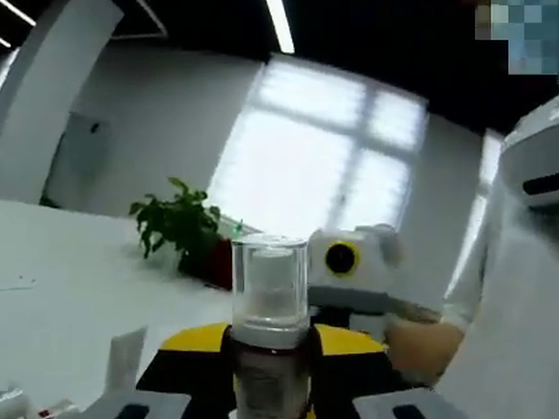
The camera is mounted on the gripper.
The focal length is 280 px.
<question>Find the depth of the spot at [87, 50]. Report lengths in feet.</question>
<answer>6.9ft</answer>
<question>Give me the depth of the spot at [299, 122]. Report lengths in feet.</question>
<answer>8.7ft</answer>
<question>Depth of the potted plant at [180, 228] from the viewer in feet?</question>
<answer>3.2ft</answer>
<question>Is the spot at [322, 251] nearer to the camera than the spot at [355, 192], or the other way round?</question>
<answer>The spot at [322, 251]</answer>
<question>Tell me how far into the scene the spot at [323, 171] sits, measured from the camera. Report lengths in feet.</question>
<answer>8.5ft</answer>
